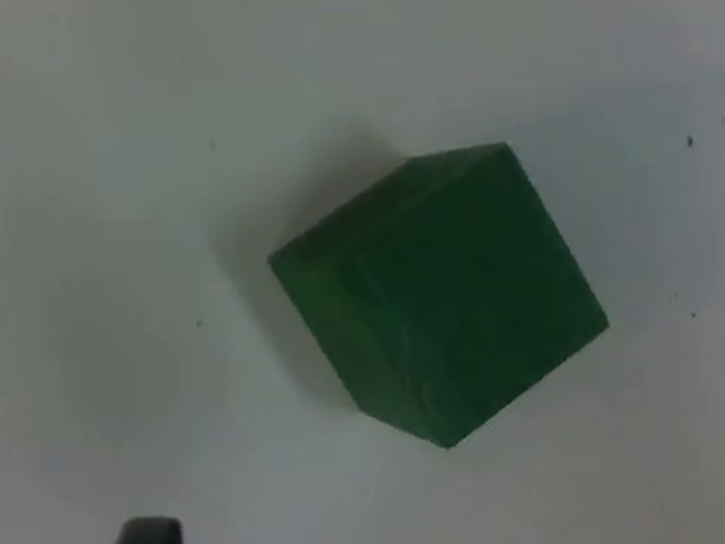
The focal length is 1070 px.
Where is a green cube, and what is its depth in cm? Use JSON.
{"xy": [441, 293], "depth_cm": 23.3}
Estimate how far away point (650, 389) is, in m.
0.301
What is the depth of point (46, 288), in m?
0.257
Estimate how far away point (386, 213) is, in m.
0.240
